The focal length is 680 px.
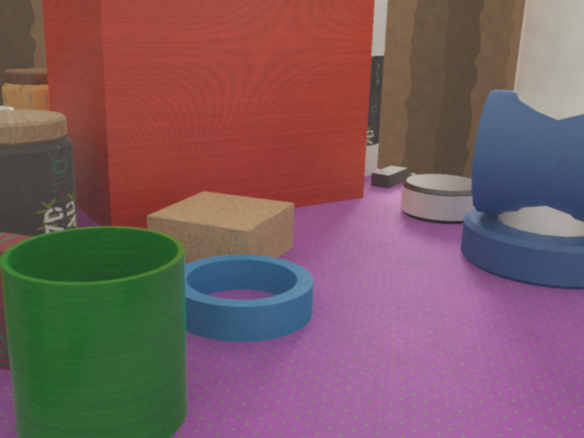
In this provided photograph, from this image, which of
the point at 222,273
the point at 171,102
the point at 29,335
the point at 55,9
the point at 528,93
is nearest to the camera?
the point at 29,335

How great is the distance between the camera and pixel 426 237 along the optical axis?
64.7 centimetres

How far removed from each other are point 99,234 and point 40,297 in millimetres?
79

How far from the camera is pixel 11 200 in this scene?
45.7 centimetres

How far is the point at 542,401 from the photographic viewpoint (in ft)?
1.211

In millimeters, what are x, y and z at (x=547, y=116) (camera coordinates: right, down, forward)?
(196, -79, 529)

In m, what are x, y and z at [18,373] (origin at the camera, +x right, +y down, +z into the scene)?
(-0.124, 0.070, 0.303)

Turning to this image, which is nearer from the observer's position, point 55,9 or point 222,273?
point 222,273

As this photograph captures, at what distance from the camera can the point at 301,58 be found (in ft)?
2.283

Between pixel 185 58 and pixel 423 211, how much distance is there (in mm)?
280

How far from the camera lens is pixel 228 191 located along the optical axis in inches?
27.05

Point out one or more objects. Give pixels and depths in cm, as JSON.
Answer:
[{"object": "block", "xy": [388, 176], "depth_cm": 83.2}, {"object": "can", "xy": [437, 198], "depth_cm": 68.4}]

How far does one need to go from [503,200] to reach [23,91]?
57.1cm

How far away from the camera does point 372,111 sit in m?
0.883

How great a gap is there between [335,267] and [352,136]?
238 millimetres

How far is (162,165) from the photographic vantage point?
640 mm

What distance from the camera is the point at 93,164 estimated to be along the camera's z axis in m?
0.649

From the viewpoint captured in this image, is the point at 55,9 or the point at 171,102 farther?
the point at 55,9
